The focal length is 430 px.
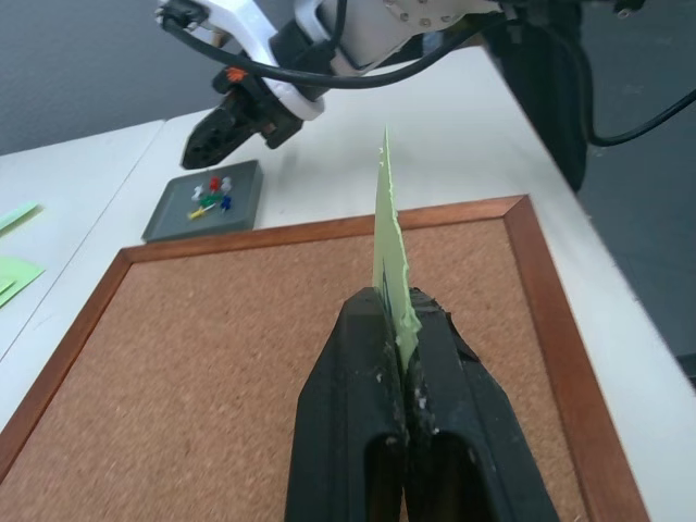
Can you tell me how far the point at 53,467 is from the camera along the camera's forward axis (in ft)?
0.689

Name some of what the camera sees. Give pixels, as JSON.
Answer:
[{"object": "green note", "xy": [387, 234]}]

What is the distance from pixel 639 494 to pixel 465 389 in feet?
0.423

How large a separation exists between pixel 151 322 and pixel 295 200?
14.3 centimetres

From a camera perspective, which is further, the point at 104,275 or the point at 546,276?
the point at 104,275

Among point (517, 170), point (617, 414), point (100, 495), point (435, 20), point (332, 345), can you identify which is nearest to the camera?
point (332, 345)

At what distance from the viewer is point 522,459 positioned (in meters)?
0.057

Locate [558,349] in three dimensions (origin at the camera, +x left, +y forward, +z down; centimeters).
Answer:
(-9.3, 18.7, 3.7)

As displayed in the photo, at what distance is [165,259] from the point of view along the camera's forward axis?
315 millimetres

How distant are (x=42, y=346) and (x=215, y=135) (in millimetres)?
194

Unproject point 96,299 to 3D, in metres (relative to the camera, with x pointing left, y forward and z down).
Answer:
(0.177, 0.297, 0.023)

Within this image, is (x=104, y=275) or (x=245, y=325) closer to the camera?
(x=245, y=325)

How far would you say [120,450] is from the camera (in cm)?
20.7

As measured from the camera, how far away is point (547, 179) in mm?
289

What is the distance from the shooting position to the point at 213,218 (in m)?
0.351

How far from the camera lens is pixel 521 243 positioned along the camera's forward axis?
0.781ft

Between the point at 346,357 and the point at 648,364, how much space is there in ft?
0.580

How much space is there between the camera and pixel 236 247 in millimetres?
298
